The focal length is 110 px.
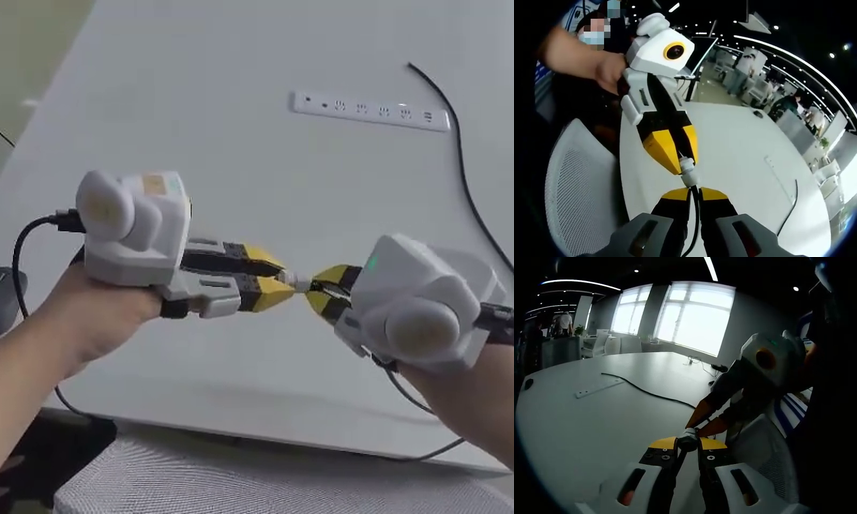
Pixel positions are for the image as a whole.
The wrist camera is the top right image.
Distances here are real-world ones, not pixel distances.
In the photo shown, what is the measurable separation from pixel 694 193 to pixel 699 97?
254.4cm

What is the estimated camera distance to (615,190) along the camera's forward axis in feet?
0.741

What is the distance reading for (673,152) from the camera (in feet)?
0.359

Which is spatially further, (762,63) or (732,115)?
(762,63)

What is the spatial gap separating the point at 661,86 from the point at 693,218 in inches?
11.32

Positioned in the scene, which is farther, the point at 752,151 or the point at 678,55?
the point at 752,151

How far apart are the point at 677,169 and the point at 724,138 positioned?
402 millimetres

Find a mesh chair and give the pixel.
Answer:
(573, 182)

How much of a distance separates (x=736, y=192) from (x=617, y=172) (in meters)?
0.368

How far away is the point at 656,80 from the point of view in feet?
0.457

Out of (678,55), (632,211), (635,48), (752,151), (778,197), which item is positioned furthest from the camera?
(752,151)

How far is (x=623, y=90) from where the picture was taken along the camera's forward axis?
0.105 meters

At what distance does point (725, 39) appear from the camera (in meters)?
3.745

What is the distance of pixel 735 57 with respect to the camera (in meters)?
3.801

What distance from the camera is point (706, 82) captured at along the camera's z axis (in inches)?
136.18

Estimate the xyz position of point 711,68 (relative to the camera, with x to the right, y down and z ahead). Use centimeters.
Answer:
(86.1, -276.7, 424.1)

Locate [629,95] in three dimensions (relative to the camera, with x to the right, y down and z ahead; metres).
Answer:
(-0.064, -0.039, 0.102)

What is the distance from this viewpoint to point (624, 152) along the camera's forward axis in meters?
0.299
